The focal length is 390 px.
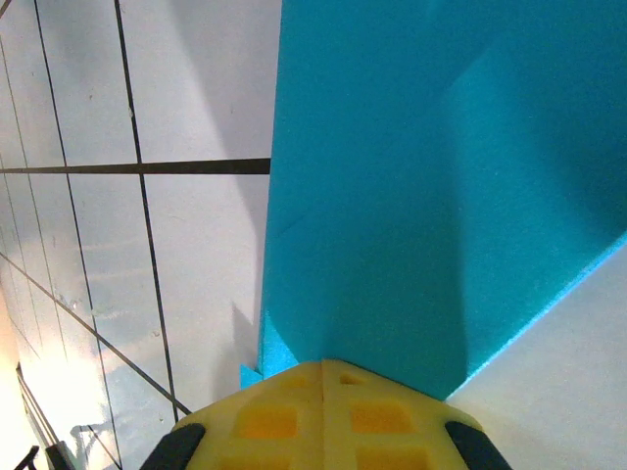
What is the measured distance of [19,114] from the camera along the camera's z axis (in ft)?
0.873

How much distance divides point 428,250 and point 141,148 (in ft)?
0.390

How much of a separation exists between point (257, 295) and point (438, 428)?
6.2 cm

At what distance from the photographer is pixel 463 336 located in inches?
2.54

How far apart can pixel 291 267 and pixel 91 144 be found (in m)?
0.143

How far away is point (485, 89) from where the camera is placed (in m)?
0.053

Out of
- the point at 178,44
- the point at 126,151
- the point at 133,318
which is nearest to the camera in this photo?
the point at 178,44

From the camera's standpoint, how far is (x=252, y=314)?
0.113 meters

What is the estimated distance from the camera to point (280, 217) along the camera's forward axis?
0.085 m

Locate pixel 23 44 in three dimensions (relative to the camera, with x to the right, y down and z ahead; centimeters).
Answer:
(-17.0, -11.4, 22.5)

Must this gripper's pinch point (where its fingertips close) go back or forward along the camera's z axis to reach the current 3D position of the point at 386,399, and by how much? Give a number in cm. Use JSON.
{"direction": "back", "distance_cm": 2.2}

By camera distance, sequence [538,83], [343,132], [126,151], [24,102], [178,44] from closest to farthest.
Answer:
[538,83], [343,132], [178,44], [126,151], [24,102]

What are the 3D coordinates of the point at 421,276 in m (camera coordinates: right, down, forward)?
(0.019, 0.006, 0.067)

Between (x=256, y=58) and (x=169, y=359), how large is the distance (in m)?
0.128

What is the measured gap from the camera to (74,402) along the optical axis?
0.326 metres

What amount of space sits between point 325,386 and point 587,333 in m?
0.045

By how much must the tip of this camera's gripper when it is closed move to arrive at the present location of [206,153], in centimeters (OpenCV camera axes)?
(-3.3, -6.0, 2.0)

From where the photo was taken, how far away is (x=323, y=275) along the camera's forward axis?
3.21 inches

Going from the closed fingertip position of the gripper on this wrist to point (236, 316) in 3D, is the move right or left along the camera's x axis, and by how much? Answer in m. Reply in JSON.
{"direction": "left", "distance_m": 0.026}

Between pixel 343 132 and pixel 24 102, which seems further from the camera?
pixel 24 102

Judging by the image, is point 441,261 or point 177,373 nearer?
point 441,261

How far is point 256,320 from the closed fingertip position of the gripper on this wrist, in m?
0.029

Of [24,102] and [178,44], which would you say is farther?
[24,102]

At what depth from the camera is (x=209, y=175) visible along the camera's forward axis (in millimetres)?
115

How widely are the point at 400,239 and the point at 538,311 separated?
24 millimetres

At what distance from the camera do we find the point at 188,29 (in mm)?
108

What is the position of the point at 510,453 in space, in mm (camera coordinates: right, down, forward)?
(34, 37, 66)
